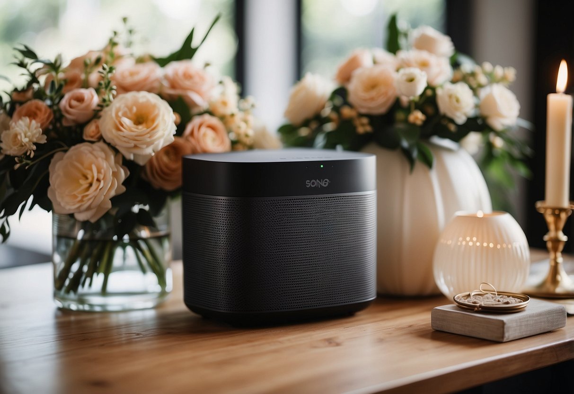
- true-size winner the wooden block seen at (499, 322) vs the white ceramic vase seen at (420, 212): the white ceramic vase
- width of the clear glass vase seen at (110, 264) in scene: 0.125 m
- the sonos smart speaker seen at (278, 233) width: 0.188 m
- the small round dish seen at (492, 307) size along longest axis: 0.069 m
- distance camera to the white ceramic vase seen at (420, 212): 1.099 m
